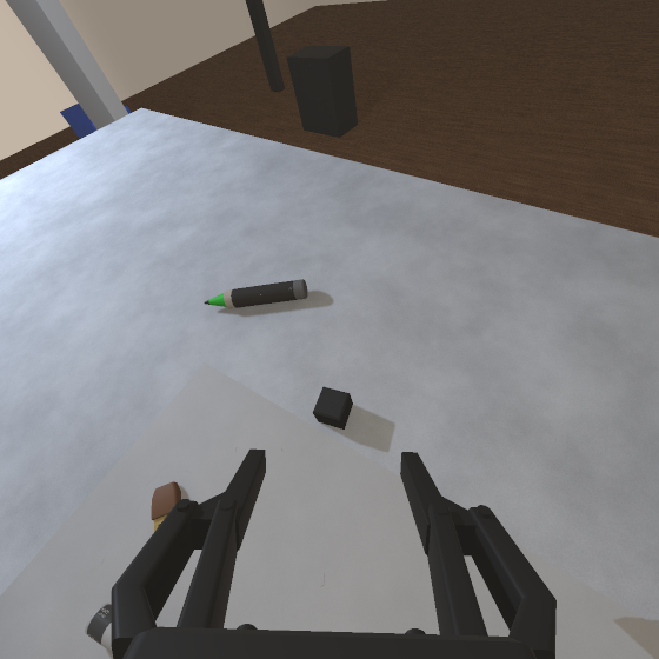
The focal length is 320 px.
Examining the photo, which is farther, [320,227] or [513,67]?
[513,67]

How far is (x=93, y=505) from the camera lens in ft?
0.74

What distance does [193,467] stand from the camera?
0.23 m

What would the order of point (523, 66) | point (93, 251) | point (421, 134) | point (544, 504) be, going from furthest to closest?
point (523, 66), point (421, 134), point (93, 251), point (544, 504)

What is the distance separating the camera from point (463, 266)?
11.52 inches

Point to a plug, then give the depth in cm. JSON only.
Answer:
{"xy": [164, 501], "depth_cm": 21.1}

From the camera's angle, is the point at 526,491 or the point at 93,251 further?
the point at 93,251

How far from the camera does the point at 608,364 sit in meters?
0.22

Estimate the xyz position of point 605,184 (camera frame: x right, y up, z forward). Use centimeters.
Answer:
(108.8, 57.3, 126.1)

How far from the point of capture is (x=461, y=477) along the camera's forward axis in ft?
0.64

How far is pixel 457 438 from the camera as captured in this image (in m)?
0.21

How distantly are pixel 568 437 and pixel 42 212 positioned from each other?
2.505ft

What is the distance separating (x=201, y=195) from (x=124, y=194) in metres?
0.16

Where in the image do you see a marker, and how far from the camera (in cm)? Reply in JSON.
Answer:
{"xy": [261, 294], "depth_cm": 29.8}

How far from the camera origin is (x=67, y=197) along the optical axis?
0.56 meters

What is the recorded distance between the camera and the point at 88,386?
293 millimetres

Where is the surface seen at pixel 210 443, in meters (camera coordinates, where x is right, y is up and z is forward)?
(-0.089, -0.084, 0.238)

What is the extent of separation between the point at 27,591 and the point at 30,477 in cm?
8.2

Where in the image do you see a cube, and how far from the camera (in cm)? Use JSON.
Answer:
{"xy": [333, 407], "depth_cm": 21.5}

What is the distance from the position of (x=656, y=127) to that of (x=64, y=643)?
2.28 meters
